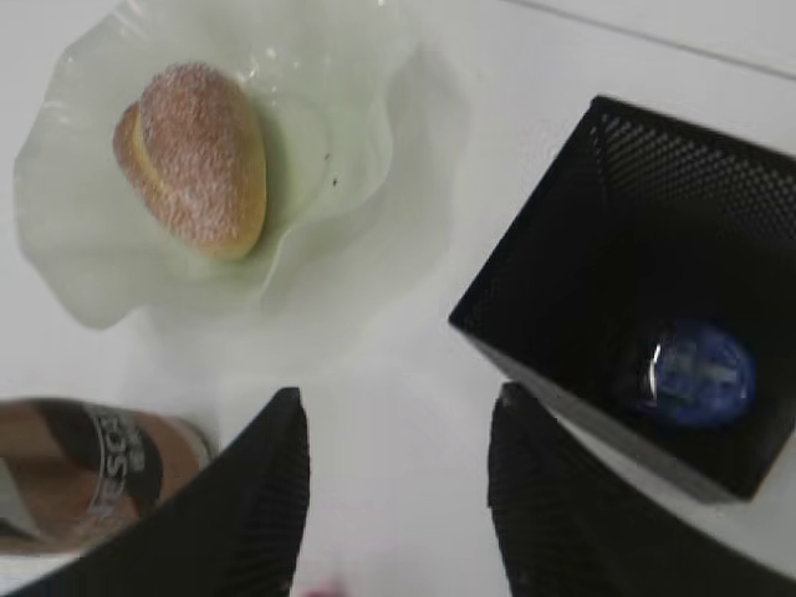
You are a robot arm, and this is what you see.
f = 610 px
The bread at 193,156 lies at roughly 0.275 meters from the camera.
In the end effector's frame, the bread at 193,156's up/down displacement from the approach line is 0.008 meters up.
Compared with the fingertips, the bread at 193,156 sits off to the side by 0.087 meters left.
